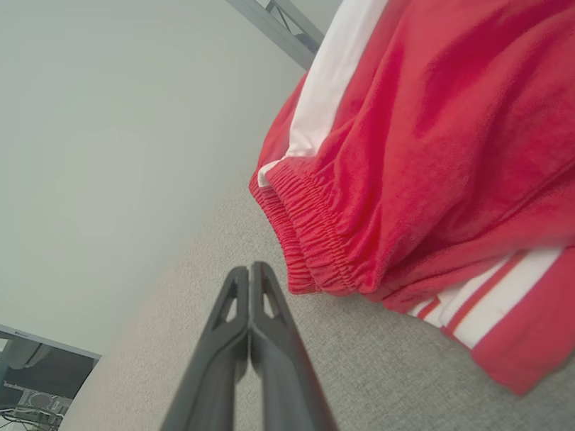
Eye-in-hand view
Relative to the garment at (473, 145), how far back does the point at (73, 70) sit?
(1) 23.9 cm (2) 83.6 cm (3) 44.7 cm
3
How much farther from the viewer is the point at (50, 75) than the point at (554, 420)?
(1) 45.8 cm (2) 25.5 cm
1
What depth does the camera see the point at (47, 426) at?
(1) 110.3 cm (2) 52.6 cm
1
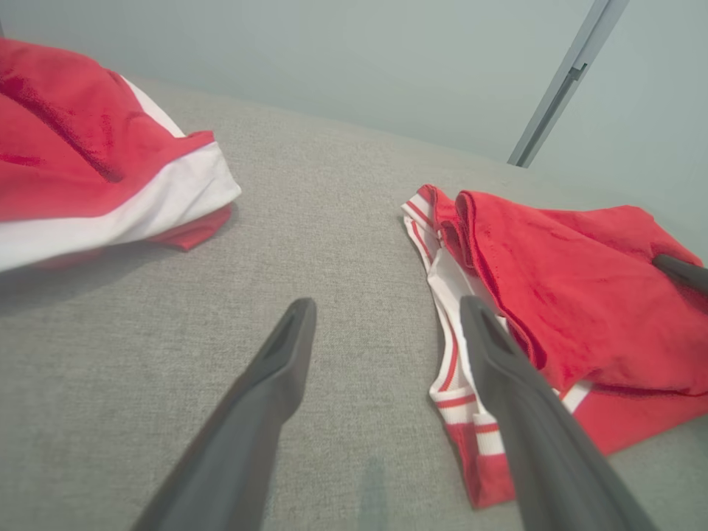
Relative to the point at (339, 222), how far back does the point at (363, 181) sit?
(1) 12.6 cm (2) 5.3 cm (3) 8.2 cm (4) 3.5 cm
2
How much farther from the viewer is the garment at (585, 294) than the point at (2, 313)?
(1) 3.2 cm (2) 9.3 cm (3) 5.5 cm (4) 1.9 cm
3
What depth does the camera see the point at (542, 302) at?
(1) 36.1 cm (2) 7.0 cm (3) 12.1 cm (4) 20.9 cm
4
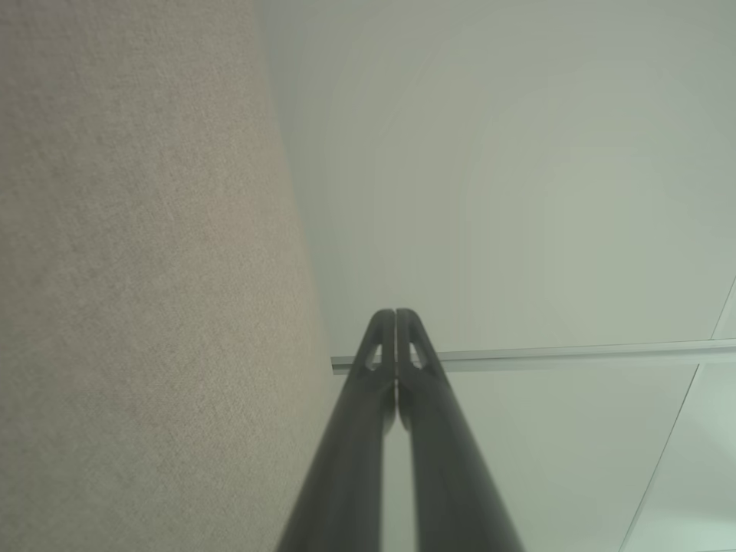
Relative to the point at (261, 346), how far back does the pale wall at (562, 192) sit?
(1) 25.3 cm (2) 39.2 cm
1
How much farther from the viewer is the point at (311, 311) than the point at (185, 479)?
(1) 72.9 cm (2) 125.3 cm (3) 24.6 cm (4) 42.4 cm
3
What depth does the camera see the table at (103, 269) at?
(1) 16.4 cm (2) 32.8 cm
1
